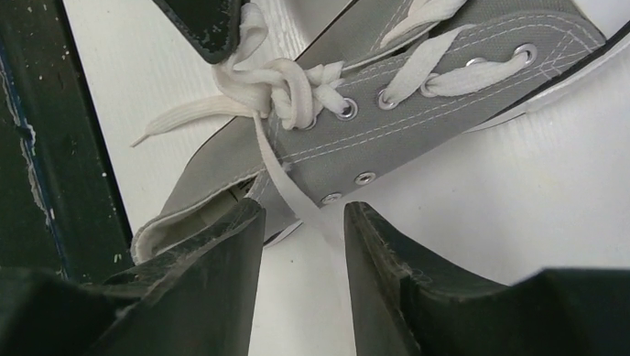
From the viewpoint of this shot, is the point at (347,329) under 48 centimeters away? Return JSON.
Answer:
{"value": true}
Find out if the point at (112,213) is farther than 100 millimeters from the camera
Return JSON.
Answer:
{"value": true}
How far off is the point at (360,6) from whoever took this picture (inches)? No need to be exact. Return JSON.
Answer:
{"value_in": 7}
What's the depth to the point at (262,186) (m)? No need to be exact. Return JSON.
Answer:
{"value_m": 0.16}
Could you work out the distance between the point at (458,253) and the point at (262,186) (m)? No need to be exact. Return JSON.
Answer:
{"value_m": 0.11}
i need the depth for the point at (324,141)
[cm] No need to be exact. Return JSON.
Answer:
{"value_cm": 16}
